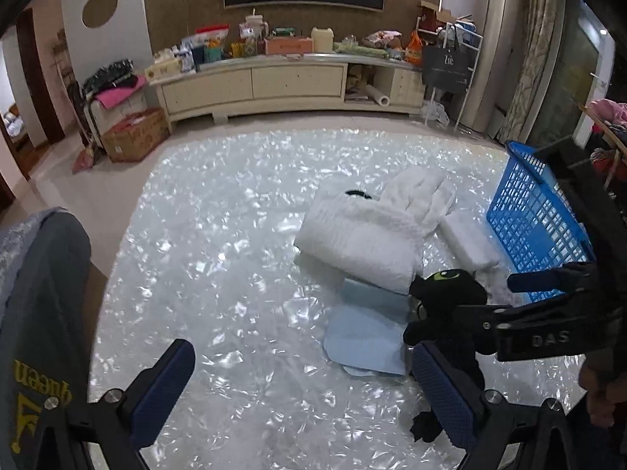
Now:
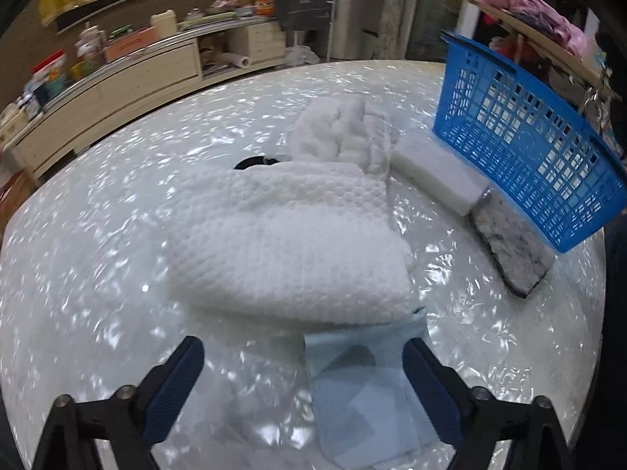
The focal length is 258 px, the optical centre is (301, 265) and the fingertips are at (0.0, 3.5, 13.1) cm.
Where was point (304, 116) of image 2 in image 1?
[398, 176]
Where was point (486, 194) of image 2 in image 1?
[494, 267]
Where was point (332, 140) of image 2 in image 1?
[407, 198]
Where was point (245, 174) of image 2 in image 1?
[352, 199]
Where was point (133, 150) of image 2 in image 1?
[284, 151]
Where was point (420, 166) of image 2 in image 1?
[454, 232]
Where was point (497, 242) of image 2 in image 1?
[488, 296]
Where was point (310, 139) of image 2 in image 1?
[394, 193]
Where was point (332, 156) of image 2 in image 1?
[402, 207]
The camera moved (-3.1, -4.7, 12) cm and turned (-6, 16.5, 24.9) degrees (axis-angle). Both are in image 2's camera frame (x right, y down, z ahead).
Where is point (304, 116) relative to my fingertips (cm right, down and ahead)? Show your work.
Same point in image 1: (398, 176)
Lens distortion: too large to triangulate
Depth by eye ≈ 22.2 cm
Right of the camera ≈ 0.3 cm
Down from the camera ≈ -14.5 cm
Offset = (right, down, depth) - fingertips = (0.3, -14.5, 22.2) - (0.0, 3.5, 13.1) = (0.3, -18.0, 9.1) cm
Between the fingers? no
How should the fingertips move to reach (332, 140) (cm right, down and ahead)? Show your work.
Same point in image 1: (407, 198)
Lens distortion: too large to triangulate
Depth by eye ≈ 18.8 cm
Right of the camera ≈ 2.5 cm
Down from the camera ≈ -10.0 cm
Offset = (right, down, depth) - fingertips = (2.5, -10.0, 18.8) - (0.0, 3.5, 13.1) = (2.5, -13.5, 5.7) cm
Between the fingers? no
